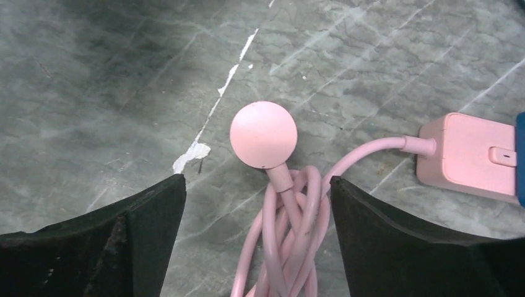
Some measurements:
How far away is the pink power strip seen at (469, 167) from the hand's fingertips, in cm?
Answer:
12.3 centimeters
